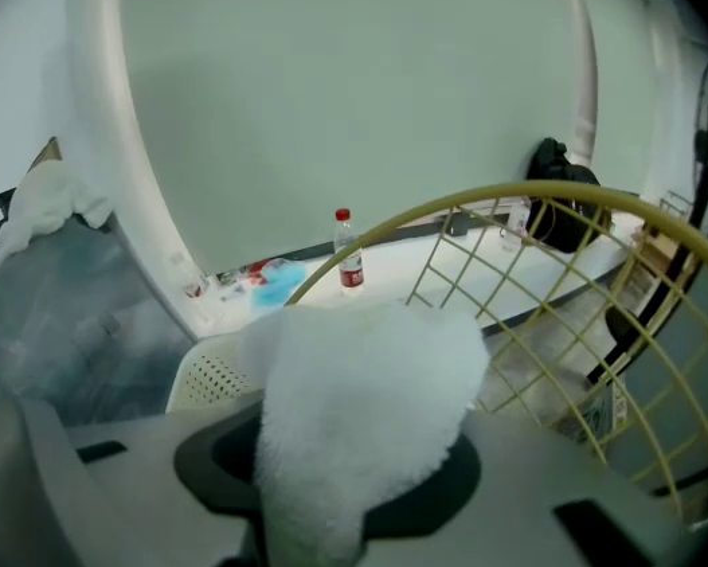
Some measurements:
- Estimate the true distance between the red-capped bottle near x=352, y=274 and pixel x=372, y=293. (in centimetres)
- 9.2 centimeters
- At what distance from the camera does the red-capped bottle near x=352, y=274 appear in centimetres?
- 50.2 centimeters
- Find the distance between pixel x=439, y=117 and the camera. (in centimetres)
- 47.1 centimeters
- Checking: how far is pixel x=402, y=157 from my camera right now in centimetres?
- 51.1 centimeters
